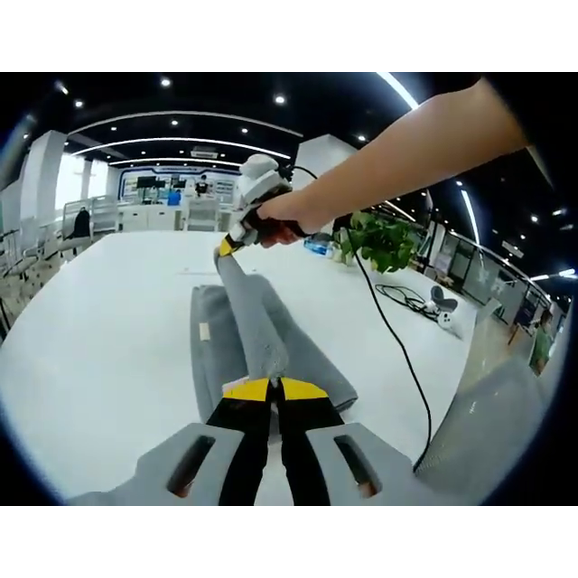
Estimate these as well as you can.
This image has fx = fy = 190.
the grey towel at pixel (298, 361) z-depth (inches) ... 10.2
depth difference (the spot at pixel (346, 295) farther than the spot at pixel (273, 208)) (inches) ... 11.7
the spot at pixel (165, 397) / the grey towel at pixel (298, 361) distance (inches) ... 7.2
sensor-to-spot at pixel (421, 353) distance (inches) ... 13.7
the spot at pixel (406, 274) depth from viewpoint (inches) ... 46.2
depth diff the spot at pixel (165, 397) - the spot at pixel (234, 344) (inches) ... -4.3
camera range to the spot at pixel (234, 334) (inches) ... 11.6
